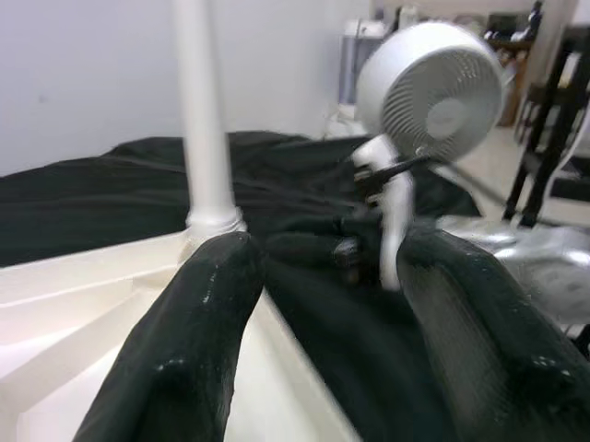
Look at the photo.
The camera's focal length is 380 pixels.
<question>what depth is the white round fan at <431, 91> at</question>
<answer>~27.4 inches</answer>
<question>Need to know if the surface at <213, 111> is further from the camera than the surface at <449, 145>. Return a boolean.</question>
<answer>false</answer>
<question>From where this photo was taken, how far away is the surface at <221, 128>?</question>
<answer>~13.5 inches</answer>
